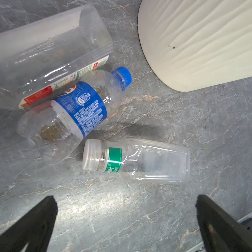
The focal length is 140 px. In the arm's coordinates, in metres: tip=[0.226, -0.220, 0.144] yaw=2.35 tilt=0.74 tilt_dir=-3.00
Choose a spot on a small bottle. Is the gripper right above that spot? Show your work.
Small bottle: pixel (137, 161)
Going straight down, the gripper lands at: (78, 170)
Error right in the picture ≈ 0.069 m
Error up in the picture ≈ 0.013 m
Picture right, in the arm's axes = (cos(yaw), sin(yaw)) = (cos(2.35), sin(2.35)) = (-0.703, 0.711)
Picture up, in the arm's axes = (-sin(yaw), cos(yaw)) = (-0.711, -0.703)
Move = error right · picture right + error up · picture up = 0.069 · (-0.703, 0.711) + 0.013 · (-0.711, -0.703) = (-0.058, 0.040) m
Target = tip + move = (0.226, -0.220) + (-0.058, 0.040) = (0.168, -0.180) m
Distance to move = √((-0.058)² + 0.040²) = 0.070 m
Lined up (within 0.02 m)? 0.070 ≥ 0.02, so no
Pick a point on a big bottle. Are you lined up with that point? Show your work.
Big bottle: pixel (41, 50)
Going straight down, the gripper lands at: (78, 170)
Error right in the picture ≈ -0.053 m
Error up in the picture ≈ 0.126 m
Picture right, in the arm's axes = (cos(yaw), sin(yaw)) = (cos(2.35), sin(2.35)) = (-0.703, 0.711)
Picture up, in the arm's axes = (-sin(yaw), cos(yaw)) = (-0.711, -0.703)
Move = error right · picture right + error up · picture up = -0.053 · (-0.703, 0.711) + 0.126 · (-0.711, -0.703) = (-0.052, -0.126) m
Target = tip + move = (0.226, -0.220) + (-0.052, -0.126) = (0.174, -0.346) m
Distance to move = √((-0.052)² + (-0.126)²) = 0.136 m
Lined up (within 0.02 m)? 0.136 ≥ 0.02, so no
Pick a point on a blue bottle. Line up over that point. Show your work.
Blue bottle: pixel (76, 109)
Going straight down, the gripper lands at: (78, 170)
Error right in the picture ≈ -0.017 m
Error up in the picture ≈ 0.073 m
Picture right, in the arm's axes = (cos(yaw), sin(yaw)) = (cos(2.35), sin(2.35)) = (-0.703, 0.711)
Picture up, in the arm's axes = (-sin(yaw), cos(yaw)) = (-0.711, -0.703)
Move = error right · picture right + error up · picture up = -0.017 · (-0.703, 0.711) + 0.073 · (-0.711, -0.703) = (-0.040, -0.063) m
Target = tip + move = (0.226, -0.220) + (-0.040, -0.063) = (0.186, -0.283) m
Distance to move = √((-0.040)² + (-0.063)²) = 0.075 m
Lined up before the move (within 0.02 m)? 0.075 ≥ 0.02, so no
